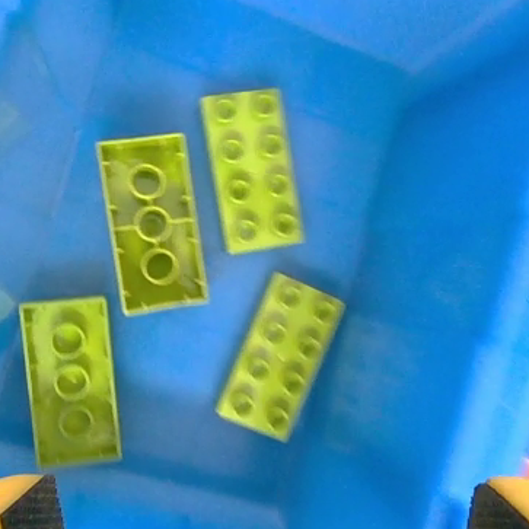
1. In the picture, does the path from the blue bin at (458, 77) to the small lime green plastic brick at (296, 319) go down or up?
Down
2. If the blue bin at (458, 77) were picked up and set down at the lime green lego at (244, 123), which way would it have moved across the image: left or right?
Left
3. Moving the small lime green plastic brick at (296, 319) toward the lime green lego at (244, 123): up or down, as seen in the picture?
Up
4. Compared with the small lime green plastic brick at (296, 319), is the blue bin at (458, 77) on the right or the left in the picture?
Right
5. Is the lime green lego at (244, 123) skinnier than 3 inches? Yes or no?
Yes
